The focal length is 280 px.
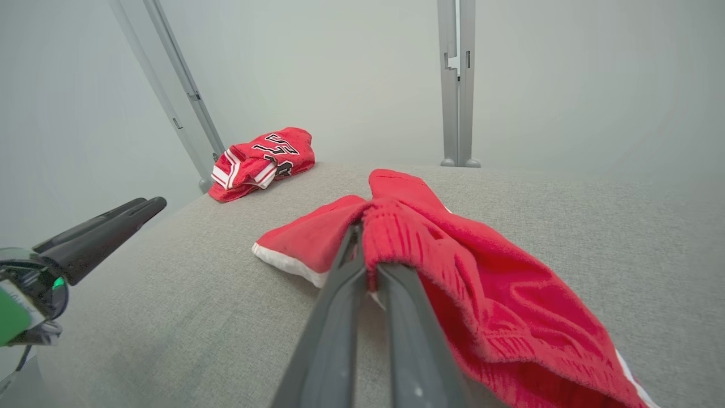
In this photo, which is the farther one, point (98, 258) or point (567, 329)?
point (98, 258)

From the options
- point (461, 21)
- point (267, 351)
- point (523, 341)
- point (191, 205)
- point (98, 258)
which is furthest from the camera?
point (461, 21)

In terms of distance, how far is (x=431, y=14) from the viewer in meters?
0.609

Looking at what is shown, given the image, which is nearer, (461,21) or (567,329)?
(567,329)

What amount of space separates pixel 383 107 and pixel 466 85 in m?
0.228

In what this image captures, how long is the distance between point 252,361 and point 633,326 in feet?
0.979

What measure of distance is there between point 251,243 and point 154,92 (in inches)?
30.53

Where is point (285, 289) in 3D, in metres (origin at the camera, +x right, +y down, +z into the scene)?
(-0.080, 0.091, 0.293)

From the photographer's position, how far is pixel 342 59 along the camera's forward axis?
2.506 ft

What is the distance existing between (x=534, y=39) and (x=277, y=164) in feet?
1.846

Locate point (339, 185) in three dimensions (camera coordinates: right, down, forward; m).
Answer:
(-0.037, -0.029, 0.463)

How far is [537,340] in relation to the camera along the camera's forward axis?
0.164m

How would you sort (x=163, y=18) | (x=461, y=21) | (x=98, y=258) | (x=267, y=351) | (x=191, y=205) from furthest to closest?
(x=163, y=18)
(x=461, y=21)
(x=191, y=205)
(x=267, y=351)
(x=98, y=258)

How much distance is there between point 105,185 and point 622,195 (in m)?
1.105

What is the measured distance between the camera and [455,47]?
623 millimetres

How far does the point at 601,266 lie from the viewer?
23.9cm

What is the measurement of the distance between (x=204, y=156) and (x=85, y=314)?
0.956 metres

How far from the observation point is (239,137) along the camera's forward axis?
115.4 centimetres

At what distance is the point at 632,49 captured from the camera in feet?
1.590

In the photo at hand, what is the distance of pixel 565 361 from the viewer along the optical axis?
15.2 centimetres

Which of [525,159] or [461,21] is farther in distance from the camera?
[525,159]

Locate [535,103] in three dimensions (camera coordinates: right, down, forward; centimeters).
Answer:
(37.9, -21.8, 60.6)

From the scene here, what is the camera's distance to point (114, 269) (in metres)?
0.405
